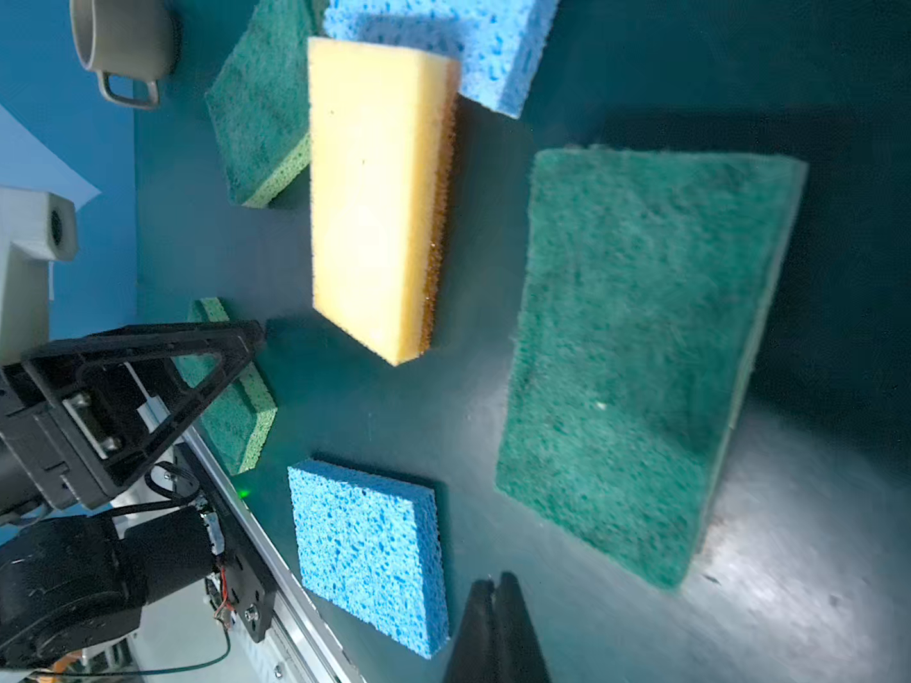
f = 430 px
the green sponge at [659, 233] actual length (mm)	111
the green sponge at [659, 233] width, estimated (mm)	68
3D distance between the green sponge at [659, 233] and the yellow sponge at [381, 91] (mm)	112
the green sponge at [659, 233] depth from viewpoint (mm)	117
